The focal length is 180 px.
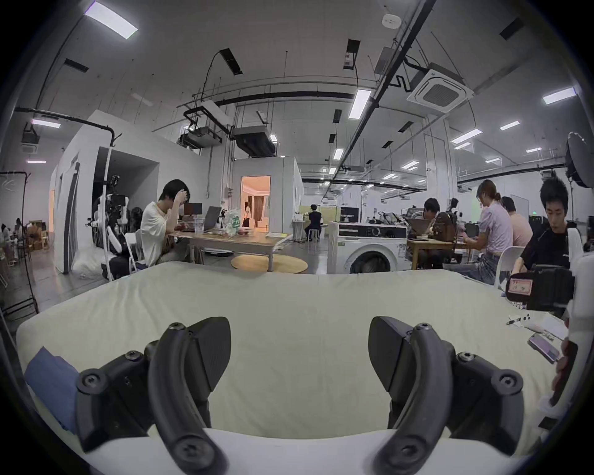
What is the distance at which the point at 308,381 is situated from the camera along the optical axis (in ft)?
0.865

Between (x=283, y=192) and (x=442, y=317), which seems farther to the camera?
(x=283, y=192)

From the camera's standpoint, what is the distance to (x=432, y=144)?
4.713m

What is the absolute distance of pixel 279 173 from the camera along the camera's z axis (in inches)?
237.86

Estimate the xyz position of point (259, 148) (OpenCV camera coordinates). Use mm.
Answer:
(-1258, -2983, 5285)

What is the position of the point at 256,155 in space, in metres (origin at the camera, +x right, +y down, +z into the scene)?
(-1.471, -3.016, 5.869)

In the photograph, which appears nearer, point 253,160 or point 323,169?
point 253,160

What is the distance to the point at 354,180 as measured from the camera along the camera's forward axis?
7496 mm

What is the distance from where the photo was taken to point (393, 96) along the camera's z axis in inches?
158.31

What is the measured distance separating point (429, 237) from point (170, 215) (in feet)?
7.532

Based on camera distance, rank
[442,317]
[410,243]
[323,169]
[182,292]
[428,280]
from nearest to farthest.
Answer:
[442,317], [182,292], [428,280], [410,243], [323,169]

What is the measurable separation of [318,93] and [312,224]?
4140 mm

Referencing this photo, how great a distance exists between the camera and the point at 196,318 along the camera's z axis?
0.440 meters

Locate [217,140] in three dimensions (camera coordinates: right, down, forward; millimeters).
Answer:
(-2662, -3241, 4912)

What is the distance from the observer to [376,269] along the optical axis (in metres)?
1.329

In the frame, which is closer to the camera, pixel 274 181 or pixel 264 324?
pixel 264 324

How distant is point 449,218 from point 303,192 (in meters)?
6.870

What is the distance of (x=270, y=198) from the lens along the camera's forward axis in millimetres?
6158

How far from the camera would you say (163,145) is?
11.319 feet

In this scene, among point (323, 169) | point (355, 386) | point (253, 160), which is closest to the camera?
point (355, 386)

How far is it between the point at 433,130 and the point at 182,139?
29.175 feet

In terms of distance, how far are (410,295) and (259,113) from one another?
7.354 meters

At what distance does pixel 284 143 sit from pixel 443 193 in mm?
6925
